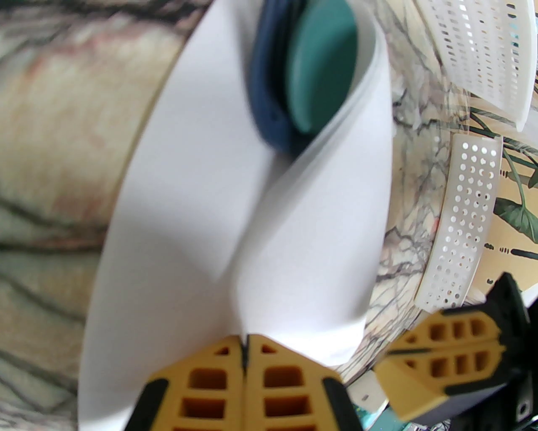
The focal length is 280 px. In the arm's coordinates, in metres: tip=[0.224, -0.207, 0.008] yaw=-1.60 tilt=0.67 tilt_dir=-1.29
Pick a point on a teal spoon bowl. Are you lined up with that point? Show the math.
Teal spoon bowl: at (322, 54)
Going straight down, the gripper lands at: (224, 332)
Gap right in the picture ≈ 0.023 m
Gap up in the picture ≈ 0.093 m
Picture right, in the arm's axes = (cos(yaw), sin(yaw)) = (cos(-1.60), sin(-1.60)) = (-0.029, -1.000)
Picture up, in the arm's axes = (-sin(yaw), cos(yaw)) = (1.000, -0.029)
Move = gap right * picture right + gap up * picture up = 0.023 * (-0.029, -1.000) + 0.093 * (1.000, -0.029) = (0.092, -0.026) m
New position = tip + move = (0.224, -0.207) + (0.092, -0.026) = (0.316, -0.233) m
Length of the move = sqrt(0.092^2 + (-0.026)^2) = 0.096 m
Lined up (within 0.02 m)? 0.096 >= 0.02, so no
